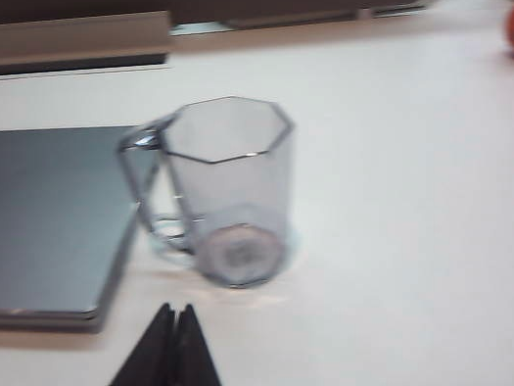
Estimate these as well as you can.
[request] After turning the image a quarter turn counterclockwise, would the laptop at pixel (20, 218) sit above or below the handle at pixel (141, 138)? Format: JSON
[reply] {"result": "below"}
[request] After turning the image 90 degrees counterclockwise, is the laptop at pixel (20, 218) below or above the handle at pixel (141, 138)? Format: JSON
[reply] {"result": "below"}
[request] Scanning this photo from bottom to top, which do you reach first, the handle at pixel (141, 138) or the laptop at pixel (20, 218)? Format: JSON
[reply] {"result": "the laptop"}
